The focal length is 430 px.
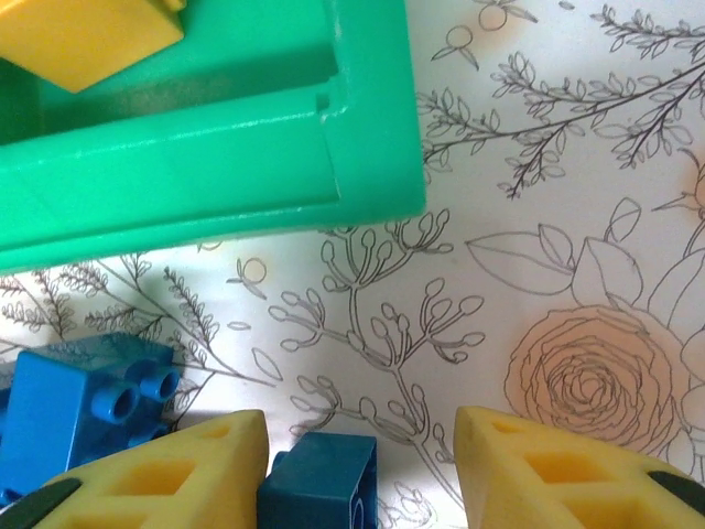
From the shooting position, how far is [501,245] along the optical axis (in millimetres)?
105

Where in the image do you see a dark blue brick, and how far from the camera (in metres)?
(320, 484), 0.087 metres

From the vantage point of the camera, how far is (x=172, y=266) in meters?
0.12

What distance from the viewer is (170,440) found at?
75mm

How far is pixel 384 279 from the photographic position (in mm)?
111

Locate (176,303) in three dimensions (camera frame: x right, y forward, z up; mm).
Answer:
(-51, 123, -11)

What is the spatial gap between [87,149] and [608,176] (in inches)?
4.33

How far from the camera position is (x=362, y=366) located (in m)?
0.11

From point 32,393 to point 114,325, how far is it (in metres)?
0.03

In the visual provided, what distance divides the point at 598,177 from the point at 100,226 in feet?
0.36

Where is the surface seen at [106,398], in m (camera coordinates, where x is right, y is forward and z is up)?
(-0.056, 0.096, -0.030)

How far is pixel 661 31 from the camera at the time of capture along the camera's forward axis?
9.8cm

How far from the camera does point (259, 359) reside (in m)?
0.12

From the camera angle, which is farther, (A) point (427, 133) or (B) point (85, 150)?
(A) point (427, 133)

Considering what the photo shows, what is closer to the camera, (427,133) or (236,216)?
(236,216)

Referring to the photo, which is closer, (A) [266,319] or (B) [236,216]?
(B) [236,216]

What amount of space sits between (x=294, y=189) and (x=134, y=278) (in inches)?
2.90

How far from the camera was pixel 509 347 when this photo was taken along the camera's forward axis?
10.4 centimetres
